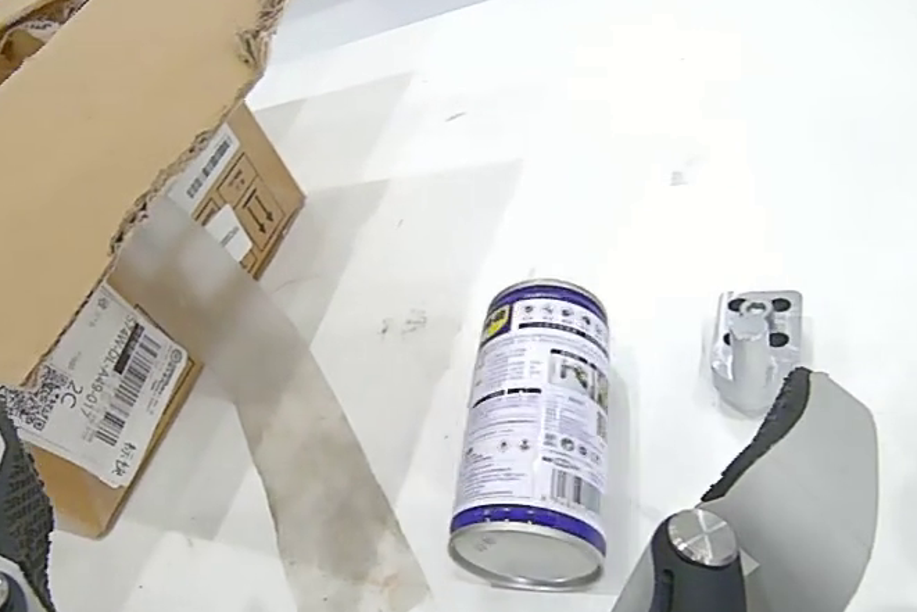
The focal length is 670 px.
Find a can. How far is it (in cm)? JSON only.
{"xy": [543, 430], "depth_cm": 19.7}
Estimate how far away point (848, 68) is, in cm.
28.4
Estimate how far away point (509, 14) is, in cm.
46.0
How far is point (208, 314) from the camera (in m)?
0.337
